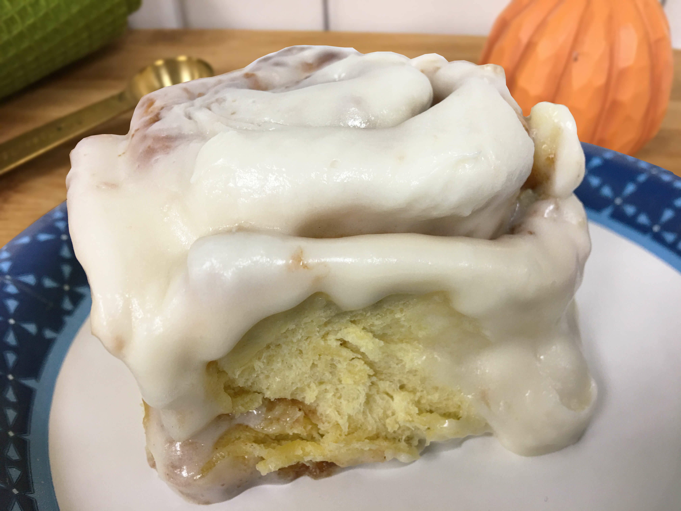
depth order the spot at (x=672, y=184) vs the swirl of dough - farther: spot at (x=672, y=184)
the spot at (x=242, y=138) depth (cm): 13.4
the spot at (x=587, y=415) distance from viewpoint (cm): 14.8
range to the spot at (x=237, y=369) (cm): 14.0
